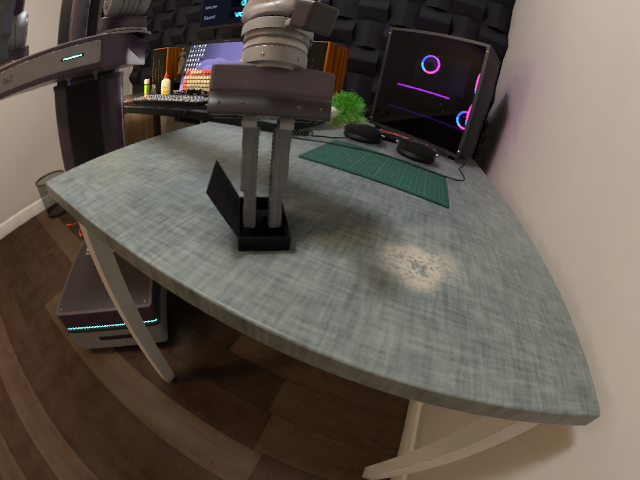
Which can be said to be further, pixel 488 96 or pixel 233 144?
pixel 488 96

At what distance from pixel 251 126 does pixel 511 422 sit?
437 mm

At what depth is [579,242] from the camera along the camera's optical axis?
0.950ft

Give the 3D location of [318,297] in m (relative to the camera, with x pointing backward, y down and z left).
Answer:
(-0.208, 0.047, 0.001)

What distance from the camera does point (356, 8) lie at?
923 millimetres

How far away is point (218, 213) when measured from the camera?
28.3 centimetres

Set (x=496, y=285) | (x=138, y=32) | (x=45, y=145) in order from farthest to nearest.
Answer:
(x=45, y=145) > (x=138, y=32) > (x=496, y=285)

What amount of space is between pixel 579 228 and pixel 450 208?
0.860ft

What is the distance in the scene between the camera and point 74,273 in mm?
665

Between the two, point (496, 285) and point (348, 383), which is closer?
point (496, 285)

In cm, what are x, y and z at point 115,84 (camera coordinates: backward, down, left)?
(-51.4, -47.3, 62.2)

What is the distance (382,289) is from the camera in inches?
8.96

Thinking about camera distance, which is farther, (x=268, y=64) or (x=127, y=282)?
(x=127, y=282)

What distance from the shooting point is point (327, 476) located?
0.55 metres

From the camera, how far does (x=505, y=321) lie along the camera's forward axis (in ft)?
0.69

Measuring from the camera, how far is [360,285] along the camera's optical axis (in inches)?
8.96

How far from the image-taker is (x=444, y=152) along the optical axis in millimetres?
798

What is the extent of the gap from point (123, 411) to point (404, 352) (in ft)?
3.09

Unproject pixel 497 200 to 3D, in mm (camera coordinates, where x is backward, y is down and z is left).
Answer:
(-541, -99, -445)

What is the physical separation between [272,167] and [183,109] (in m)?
0.71

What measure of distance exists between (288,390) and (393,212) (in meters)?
0.73

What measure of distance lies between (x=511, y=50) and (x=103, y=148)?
1635 mm

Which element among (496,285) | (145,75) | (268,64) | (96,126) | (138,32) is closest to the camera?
(268,64)
